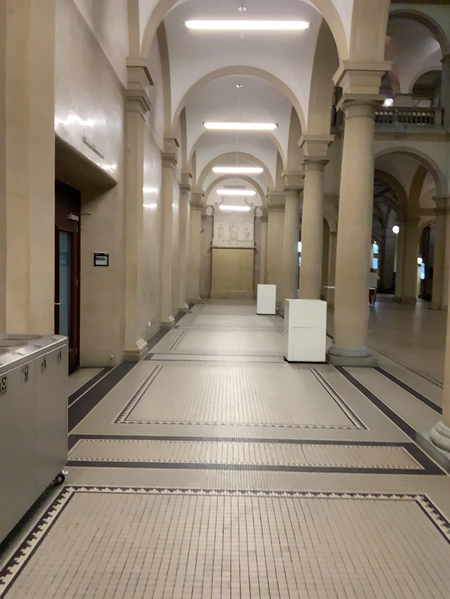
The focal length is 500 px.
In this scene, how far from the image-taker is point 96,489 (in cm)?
334

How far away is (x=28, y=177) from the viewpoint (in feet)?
12.1

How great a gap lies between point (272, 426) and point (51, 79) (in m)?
3.56

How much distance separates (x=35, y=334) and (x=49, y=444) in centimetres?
74

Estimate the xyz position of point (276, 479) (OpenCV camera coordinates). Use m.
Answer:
(0.36, 1.30, 3.55)

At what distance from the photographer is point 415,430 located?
4.57 metres

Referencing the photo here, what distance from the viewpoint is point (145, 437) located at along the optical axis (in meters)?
4.38

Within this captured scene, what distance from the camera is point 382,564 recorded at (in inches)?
100

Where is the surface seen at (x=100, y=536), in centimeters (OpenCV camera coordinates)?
(-69, 132, 275)

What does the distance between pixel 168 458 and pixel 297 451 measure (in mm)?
1062

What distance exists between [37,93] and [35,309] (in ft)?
5.41

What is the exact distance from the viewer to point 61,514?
117 inches

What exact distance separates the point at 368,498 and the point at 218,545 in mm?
1139

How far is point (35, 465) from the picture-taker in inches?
114

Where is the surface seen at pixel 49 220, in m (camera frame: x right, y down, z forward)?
(-1.35, -0.59, 3.80)

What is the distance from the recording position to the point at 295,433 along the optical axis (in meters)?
4.54

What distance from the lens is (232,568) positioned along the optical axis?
97.6 inches
